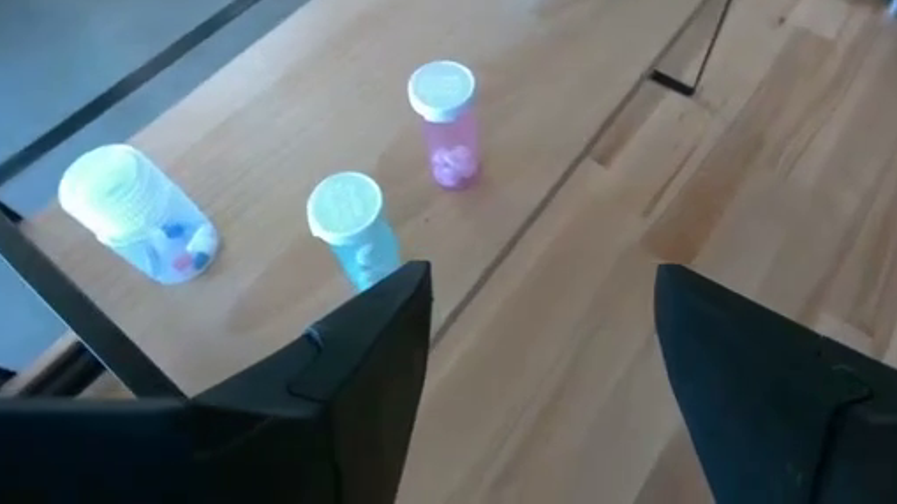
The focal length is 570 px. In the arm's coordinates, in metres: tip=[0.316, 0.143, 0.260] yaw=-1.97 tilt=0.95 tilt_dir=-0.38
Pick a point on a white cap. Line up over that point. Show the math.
White cap: at (441, 81)
Where the gripper would land: (536, 486)
Error right in the picture ≈ -0.037 m
Error up in the picture ≈ 0.120 m
Picture right, in the arm's axes = (cos(yaw), sin(yaw)) = (cos(-1.97), sin(-1.97)) = (-0.389, -0.921)
Picture up, in the arm's axes = (-sin(yaw), cos(yaw)) = (0.921, -0.389)
Move = error right * picture right + error up * picture up = -0.037 * (-0.389, -0.921) + 0.120 * (0.921, -0.389) = (0.125, -0.013) m
Target = tip + move = (0.316, 0.143) + (0.125, -0.013) = (0.441, 0.130) m
Length of the move = sqrt(0.125^2 + (-0.013)^2) = 0.126 m
Lined up already (within 0.02 m)? 0.126 >= 0.02, so no
